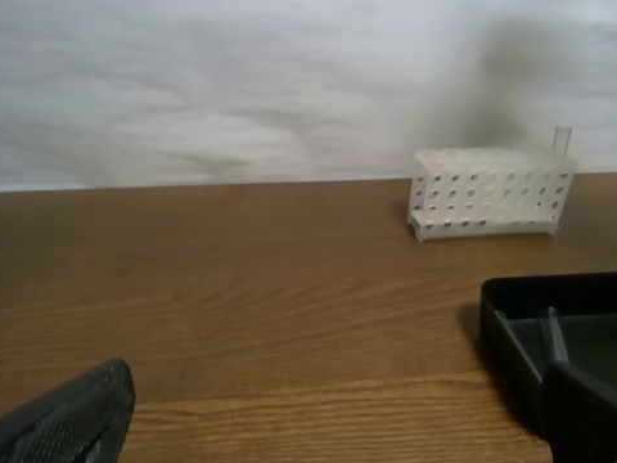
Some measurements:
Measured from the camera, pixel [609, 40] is 56.2 cm away.
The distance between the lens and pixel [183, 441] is 27.2 cm.
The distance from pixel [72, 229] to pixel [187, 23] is 28.8 cm.
